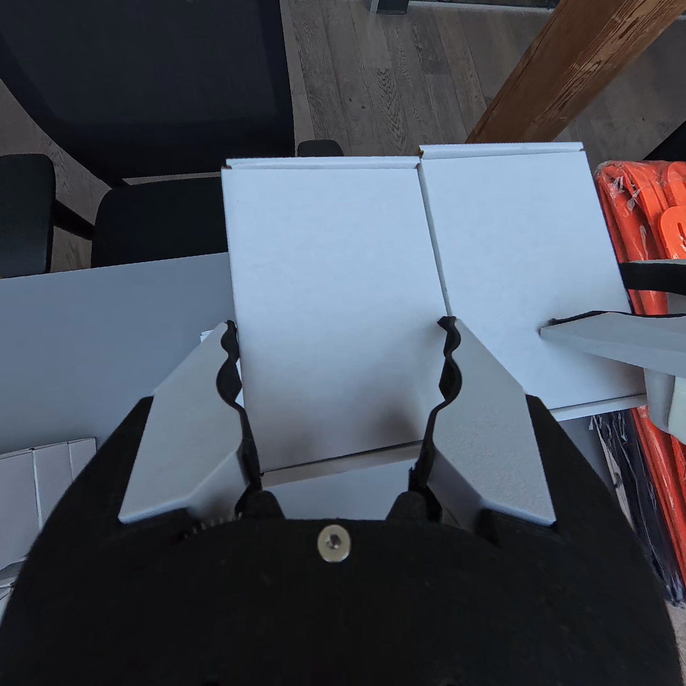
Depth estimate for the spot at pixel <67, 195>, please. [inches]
47.3 inches
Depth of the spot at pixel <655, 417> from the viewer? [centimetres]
13.5 centimetres
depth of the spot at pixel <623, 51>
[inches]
27.0 inches
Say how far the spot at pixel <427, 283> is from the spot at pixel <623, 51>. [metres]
1.058 metres
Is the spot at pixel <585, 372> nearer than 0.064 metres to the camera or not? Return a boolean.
false
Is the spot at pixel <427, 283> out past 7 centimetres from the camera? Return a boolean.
true
